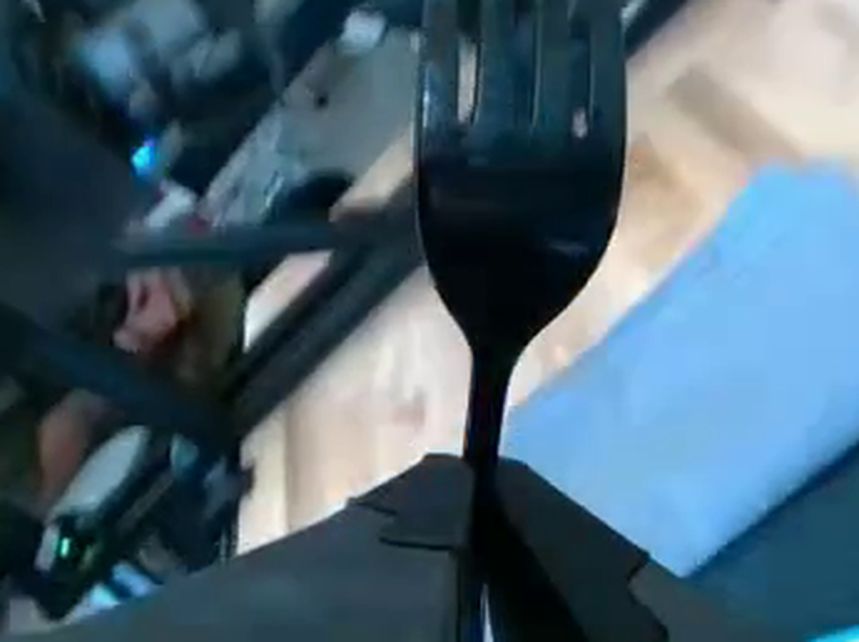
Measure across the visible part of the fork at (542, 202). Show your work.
True span: about 2.3 cm
Edges: (419, 202), (616, 202)
Span in pixels = 616 - 419 = 197 px
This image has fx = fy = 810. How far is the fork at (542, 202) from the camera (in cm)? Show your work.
Depth = focal length * true span / span in pixels = 810 * 2.3 / 197 = 9.5 cm
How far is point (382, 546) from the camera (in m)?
0.07
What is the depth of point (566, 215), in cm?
9.4
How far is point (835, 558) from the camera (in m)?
0.24
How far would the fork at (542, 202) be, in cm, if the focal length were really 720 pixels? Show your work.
Depth = focal length * true span / span in pixels = 720 * 2.3 / 197 = 8.4 cm
